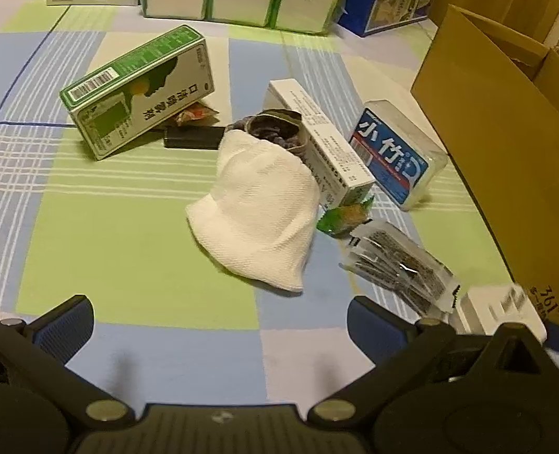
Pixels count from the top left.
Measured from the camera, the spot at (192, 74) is 28.0 cm away.
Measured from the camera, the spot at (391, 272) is 25.4 cm away.
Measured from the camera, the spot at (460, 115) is 37.3 cm away.
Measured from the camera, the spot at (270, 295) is 24.5 cm away.
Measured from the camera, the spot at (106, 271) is 22.3 cm away.
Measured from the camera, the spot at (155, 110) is 28.0 cm away.
